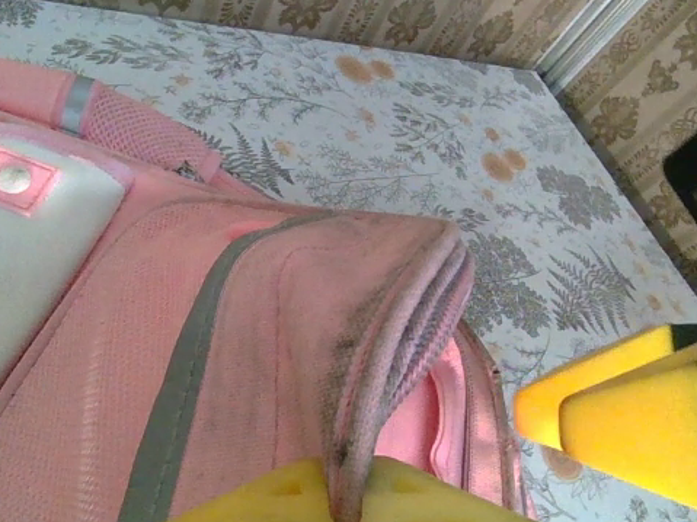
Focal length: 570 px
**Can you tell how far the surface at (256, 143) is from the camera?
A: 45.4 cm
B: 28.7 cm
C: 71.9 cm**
A

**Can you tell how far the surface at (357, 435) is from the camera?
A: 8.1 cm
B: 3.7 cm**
A

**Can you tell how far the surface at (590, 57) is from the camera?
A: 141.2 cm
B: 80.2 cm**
B

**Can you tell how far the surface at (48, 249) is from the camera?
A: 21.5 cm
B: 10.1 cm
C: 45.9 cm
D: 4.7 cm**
A

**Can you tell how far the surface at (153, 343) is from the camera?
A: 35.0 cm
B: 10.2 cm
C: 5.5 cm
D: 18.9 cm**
D

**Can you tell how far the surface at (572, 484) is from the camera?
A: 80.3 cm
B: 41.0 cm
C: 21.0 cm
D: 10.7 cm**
B

